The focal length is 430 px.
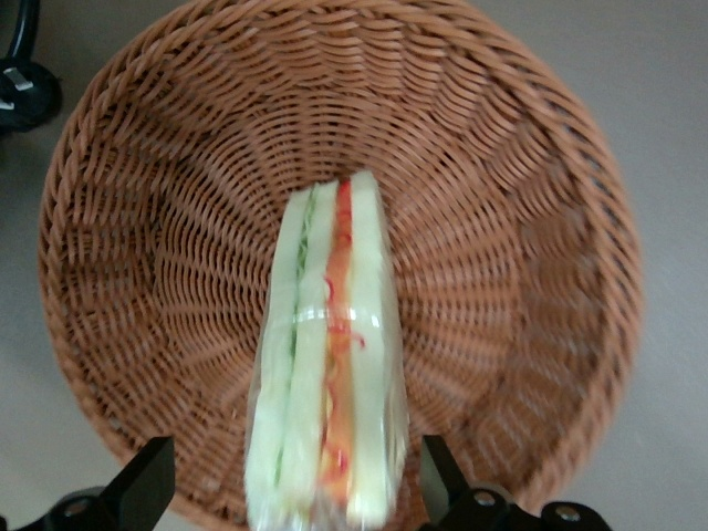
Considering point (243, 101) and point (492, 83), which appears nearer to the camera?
point (492, 83)

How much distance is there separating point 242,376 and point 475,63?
212mm

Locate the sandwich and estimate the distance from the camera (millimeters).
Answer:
(329, 364), 161 millimeters

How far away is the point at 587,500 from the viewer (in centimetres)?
25.9

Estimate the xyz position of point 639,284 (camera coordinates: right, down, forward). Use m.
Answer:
(0.120, 0.006, 0.180)

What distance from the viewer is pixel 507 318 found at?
232 millimetres

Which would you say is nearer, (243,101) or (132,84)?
(132,84)

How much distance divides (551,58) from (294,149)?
0.140 meters

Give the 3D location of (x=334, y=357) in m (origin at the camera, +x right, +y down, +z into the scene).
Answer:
(-0.008, 0.033, 0.162)

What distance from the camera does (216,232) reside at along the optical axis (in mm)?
243

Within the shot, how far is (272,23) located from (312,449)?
178mm

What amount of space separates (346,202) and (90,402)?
17.2 centimetres

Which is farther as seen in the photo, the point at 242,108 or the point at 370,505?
the point at 242,108

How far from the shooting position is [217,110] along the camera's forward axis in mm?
223

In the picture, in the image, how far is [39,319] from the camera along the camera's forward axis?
299 mm

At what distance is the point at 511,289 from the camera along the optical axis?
0.751ft

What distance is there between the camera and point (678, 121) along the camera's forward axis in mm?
213

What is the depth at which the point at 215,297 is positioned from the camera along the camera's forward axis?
0.826 ft

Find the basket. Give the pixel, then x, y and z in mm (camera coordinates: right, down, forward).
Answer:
[166,222], at (-109, -28, 244)
